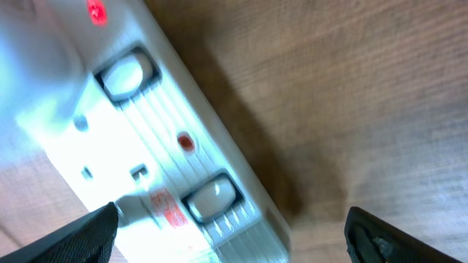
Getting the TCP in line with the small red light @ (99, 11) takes 4cm left and 7cm up.
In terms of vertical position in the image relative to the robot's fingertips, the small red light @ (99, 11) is further up.
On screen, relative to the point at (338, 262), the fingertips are higher.
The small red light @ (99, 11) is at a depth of 8cm.
